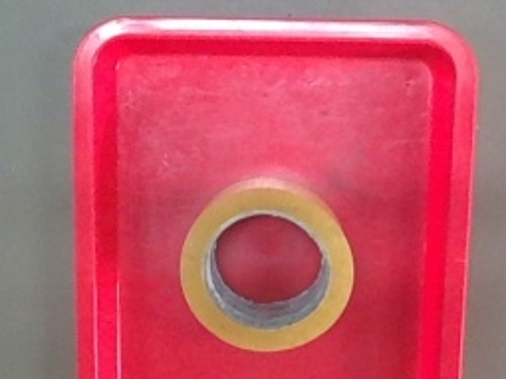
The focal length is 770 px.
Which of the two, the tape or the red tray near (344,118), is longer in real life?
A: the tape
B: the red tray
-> B
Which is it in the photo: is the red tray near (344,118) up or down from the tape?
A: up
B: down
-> A
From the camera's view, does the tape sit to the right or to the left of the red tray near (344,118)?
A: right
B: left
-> B
